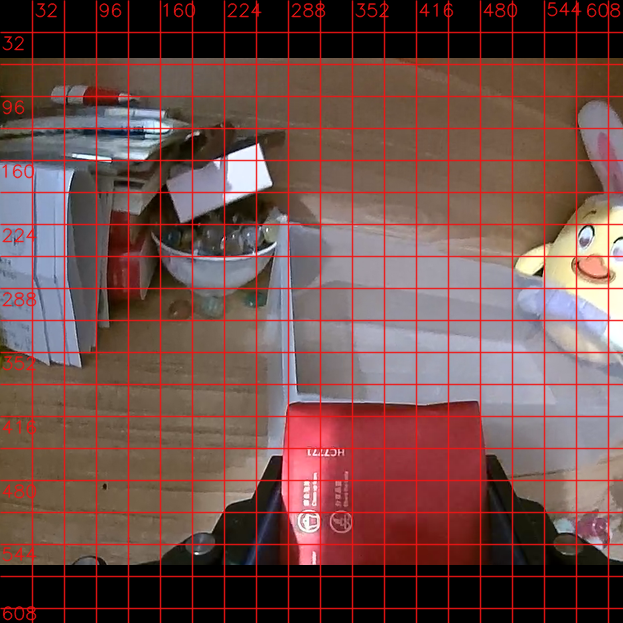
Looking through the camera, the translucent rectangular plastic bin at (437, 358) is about 32cm away.
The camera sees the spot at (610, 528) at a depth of 20cm.
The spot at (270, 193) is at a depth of 37cm.
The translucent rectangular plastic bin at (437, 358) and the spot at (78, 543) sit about 29cm from each other.
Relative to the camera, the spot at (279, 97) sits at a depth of 32cm.
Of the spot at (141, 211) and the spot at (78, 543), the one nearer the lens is the spot at (78, 543).
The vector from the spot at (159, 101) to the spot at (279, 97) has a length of 10cm.
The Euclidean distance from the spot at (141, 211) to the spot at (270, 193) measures 13cm.
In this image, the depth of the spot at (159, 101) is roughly 30cm.
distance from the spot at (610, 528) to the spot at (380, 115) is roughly 39cm
